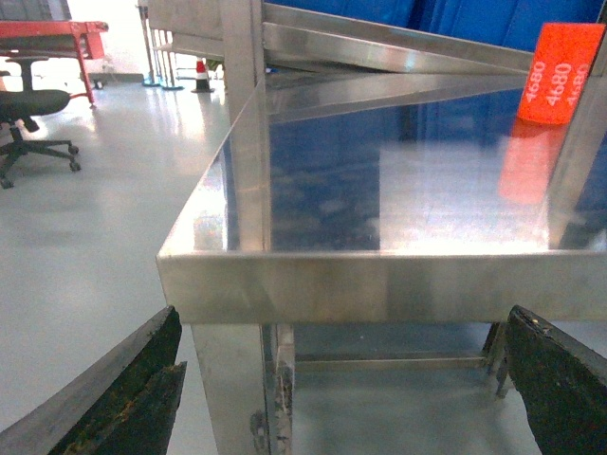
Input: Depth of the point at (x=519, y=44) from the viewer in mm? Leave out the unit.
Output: 715
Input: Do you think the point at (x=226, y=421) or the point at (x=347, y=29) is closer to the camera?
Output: point at (x=226, y=421)
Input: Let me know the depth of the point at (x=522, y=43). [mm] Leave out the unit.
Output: 714
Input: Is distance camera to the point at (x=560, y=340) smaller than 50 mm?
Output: No.
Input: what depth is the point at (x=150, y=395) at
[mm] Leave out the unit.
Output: 80
